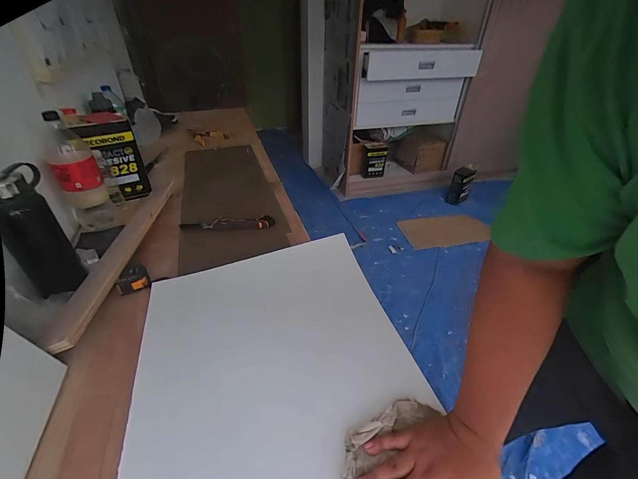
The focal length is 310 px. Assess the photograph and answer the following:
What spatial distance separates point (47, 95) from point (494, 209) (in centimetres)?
225.8

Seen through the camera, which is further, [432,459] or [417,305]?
[417,305]

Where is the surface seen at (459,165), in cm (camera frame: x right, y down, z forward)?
(107.6, -56.3, 234.7)

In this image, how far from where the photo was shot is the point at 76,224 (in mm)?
829

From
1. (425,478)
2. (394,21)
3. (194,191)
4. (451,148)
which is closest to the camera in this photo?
(425,478)

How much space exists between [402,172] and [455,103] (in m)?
0.571

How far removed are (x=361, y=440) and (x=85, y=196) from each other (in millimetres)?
855

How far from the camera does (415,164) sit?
2332 millimetres

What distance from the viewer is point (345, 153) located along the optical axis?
2.097 metres

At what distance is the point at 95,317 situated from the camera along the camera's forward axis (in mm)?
585

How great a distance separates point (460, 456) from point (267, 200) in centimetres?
100.7

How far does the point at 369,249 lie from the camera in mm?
1752

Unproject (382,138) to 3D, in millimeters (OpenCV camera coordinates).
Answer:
(455, -719, 2181)

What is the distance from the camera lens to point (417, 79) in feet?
6.046

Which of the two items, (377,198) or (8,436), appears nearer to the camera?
(8,436)

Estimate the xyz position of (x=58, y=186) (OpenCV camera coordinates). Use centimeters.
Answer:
(-63.8, -12.9, 75.0)

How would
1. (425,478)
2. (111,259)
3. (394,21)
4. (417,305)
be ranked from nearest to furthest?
(425,478), (111,259), (417,305), (394,21)

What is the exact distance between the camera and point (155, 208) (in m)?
0.864

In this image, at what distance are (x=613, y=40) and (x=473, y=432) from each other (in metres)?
0.390

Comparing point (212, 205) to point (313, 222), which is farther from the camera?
point (313, 222)

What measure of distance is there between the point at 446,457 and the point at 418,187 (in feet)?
7.171

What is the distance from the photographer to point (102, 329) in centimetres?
57.7

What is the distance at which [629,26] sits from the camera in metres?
0.137
